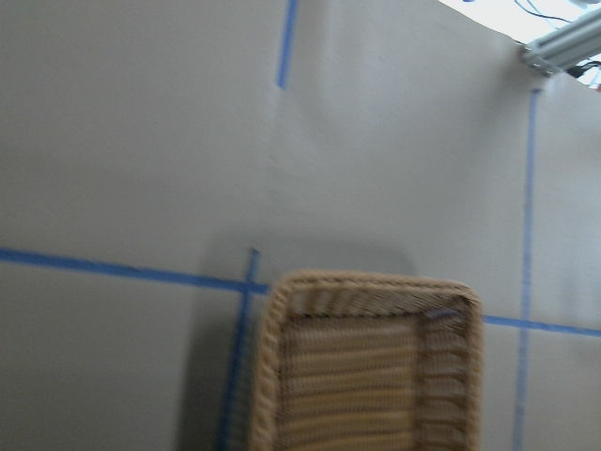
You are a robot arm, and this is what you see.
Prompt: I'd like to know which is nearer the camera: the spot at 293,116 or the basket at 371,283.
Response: the basket at 371,283

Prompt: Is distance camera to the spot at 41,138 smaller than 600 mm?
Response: yes

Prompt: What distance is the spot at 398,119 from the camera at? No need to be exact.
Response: 508 mm

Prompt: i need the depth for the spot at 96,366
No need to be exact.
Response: 337 mm

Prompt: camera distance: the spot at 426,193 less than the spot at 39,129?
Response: no

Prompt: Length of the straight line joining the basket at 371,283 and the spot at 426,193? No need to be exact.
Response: 181 mm

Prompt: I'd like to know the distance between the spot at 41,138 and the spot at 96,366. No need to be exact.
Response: 182 mm

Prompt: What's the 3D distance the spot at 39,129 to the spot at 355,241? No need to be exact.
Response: 304 mm

